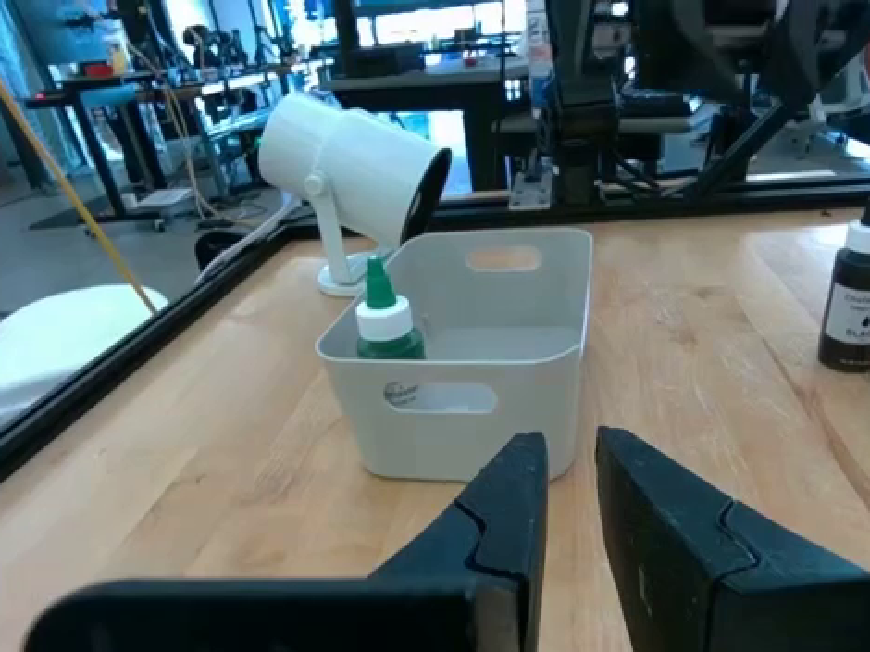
### Horizontally in the photo, is the path from the black-topped bottle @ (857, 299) to the light grey rectangular plastic bin @ (498, 315) to the right or to the left?
[A] right
[B] left
[B] left

### If the gripper moves 0.4 metres forward, will its fingertips undershoot the black-topped bottle?
[A] No
[B] Yes
[A] No

### Is the gripper's fingertip position past the light grey rectangular plastic bin @ (498, 315) after moving 0.6 metres forward?
[A] Yes
[B] No
[A] Yes

